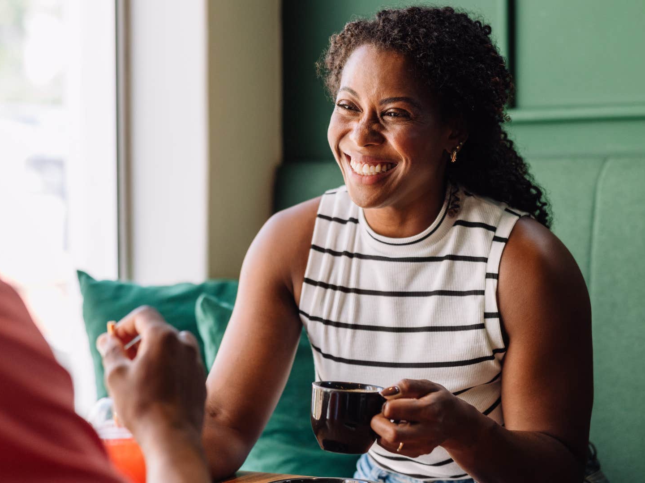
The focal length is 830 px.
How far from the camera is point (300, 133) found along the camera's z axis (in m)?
2.73

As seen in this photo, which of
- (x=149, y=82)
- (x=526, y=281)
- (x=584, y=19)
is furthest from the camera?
(x=149, y=82)

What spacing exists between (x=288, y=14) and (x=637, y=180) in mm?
1317

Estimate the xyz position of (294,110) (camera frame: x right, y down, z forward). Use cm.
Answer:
(-9, -44, 275)

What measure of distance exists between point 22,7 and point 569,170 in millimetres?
1648

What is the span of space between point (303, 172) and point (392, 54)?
43.8 inches

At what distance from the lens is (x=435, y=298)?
1.44 m

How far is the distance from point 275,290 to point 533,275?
18.1 inches

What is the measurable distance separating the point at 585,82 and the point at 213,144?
3.55ft

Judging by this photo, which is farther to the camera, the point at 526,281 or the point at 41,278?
the point at 41,278

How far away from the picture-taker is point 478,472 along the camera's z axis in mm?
1218

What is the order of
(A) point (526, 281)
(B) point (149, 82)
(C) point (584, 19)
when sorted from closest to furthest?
(A) point (526, 281) → (C) point (584, 19) → (B) point (149, 82)

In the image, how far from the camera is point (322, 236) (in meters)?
1.55

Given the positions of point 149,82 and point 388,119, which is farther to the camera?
point 149,82

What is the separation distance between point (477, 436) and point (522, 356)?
0.23 meters

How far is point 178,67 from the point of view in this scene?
2.53m

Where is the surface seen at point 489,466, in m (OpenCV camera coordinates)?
(0.24, 0.33, 1.21)

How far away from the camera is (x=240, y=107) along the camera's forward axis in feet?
8.58

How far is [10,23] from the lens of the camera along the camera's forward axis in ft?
7.92

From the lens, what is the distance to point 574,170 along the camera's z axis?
6.68 ft

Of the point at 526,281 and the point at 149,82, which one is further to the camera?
the point at 149,82

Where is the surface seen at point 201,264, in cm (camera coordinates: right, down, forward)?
(-37, 7, 254)

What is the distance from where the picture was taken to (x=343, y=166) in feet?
5.07
